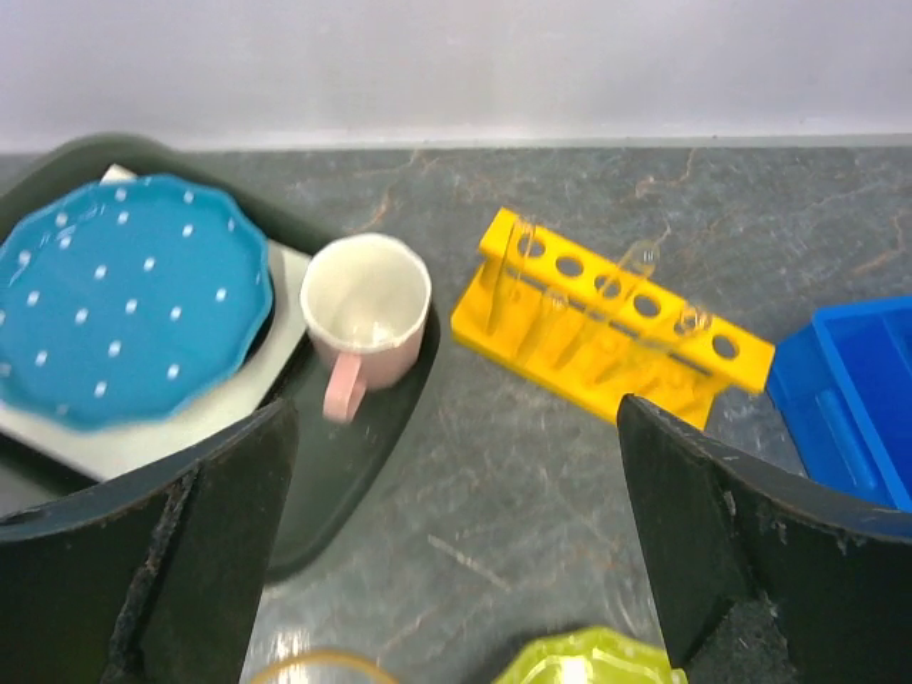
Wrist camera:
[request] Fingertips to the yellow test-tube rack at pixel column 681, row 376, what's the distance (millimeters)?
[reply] 375 millimeters.
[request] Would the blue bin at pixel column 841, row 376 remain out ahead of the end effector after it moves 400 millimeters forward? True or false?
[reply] False.
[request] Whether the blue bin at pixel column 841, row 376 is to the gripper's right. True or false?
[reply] True.
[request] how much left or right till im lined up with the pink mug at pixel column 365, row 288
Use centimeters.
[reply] 6.8 centimeters to the left.
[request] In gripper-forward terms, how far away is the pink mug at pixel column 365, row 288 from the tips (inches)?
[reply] 8.0 inches.
